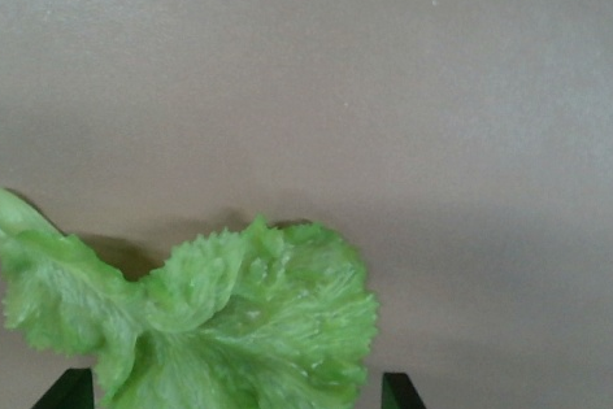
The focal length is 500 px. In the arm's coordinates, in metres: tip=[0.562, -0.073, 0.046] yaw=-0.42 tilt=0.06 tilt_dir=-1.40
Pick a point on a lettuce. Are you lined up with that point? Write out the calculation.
Lettuce: at (229, 353)
Going straight down, the gripper lands at: (243, 333)
Gap right in the image ≈ -0.005 m
Gap up in the image ≈ -0.010 m
Image right, in the arm's axes = (cos(yaw), sin(yaw)) = (cos(-0.42), sin(-0.42)) = (0.913, -0.408)
Image up, in the arm's axes = (-sin(yaw), cos(yaw)) = (0.408, 0.913)
Move = gap right × image right + gap up × image up = -0.005 × (0.913, -0.408) + (-0.010) × (0.408, 0.913) = (-0.009, -0.007) m
Goal = tip + move = (0.562, -0.073) + (-0.009, -0.007) = (0.553, -0.080) m
Distance to move = √((-0.009)² + (-0.007)²) = 0.011 m
Lined up (within 0.02 m)? 0.011 < 0.02, so yes
